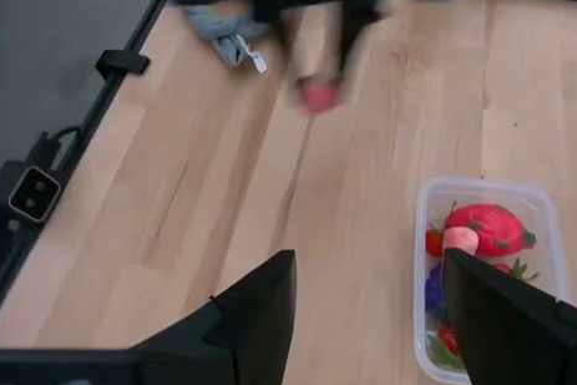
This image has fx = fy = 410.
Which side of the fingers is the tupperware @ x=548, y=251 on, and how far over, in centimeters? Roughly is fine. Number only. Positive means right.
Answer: +17
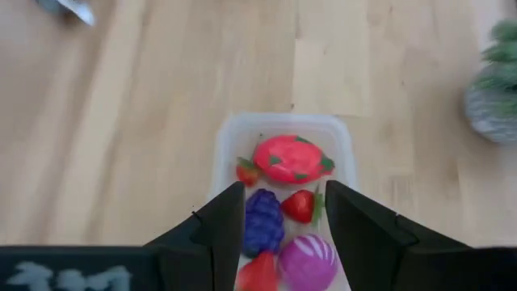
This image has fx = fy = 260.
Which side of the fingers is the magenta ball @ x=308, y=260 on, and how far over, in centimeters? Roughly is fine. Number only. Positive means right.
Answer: +3
